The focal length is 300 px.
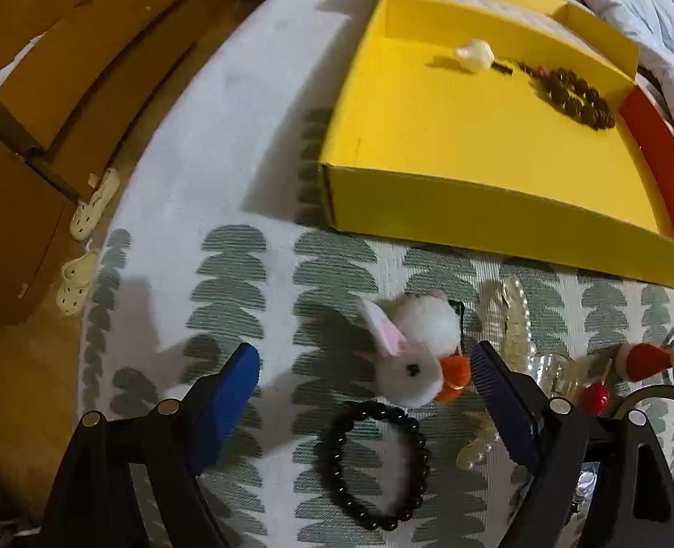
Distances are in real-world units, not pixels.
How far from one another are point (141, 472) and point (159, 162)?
9.20 inches

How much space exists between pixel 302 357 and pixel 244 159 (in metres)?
0.139

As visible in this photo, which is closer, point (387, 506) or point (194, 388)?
point (194, 388)

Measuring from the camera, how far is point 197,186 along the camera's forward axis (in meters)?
0.197

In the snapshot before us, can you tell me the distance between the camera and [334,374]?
15.6 cm

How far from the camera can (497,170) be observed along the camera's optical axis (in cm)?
18.0

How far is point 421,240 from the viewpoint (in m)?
0.163

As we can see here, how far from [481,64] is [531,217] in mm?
189

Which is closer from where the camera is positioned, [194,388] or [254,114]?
[194,388]

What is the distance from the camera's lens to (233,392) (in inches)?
3.64

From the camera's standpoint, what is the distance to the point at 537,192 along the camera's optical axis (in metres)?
0.172

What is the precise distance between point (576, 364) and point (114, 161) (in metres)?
1.126

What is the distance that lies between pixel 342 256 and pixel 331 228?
0.72 inches

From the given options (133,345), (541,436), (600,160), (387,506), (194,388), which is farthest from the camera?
(600,160)

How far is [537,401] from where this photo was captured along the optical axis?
70mm

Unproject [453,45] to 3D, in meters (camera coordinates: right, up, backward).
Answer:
(0.121, 0.246, -0.242)

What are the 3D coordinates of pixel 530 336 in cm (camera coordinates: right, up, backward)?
(10.0, -3.4, -13.4)

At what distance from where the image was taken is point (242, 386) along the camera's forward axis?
9.9cm

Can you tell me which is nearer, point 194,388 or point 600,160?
point 194,388

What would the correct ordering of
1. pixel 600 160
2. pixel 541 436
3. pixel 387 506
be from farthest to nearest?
1. pixel 600 160
2. pixel 387 506
3. pixel 541 436

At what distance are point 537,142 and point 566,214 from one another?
0.399 feet

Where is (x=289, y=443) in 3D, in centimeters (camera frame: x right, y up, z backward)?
(-2.6, -9.0, -14.3)

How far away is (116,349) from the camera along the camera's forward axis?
0.161 metres
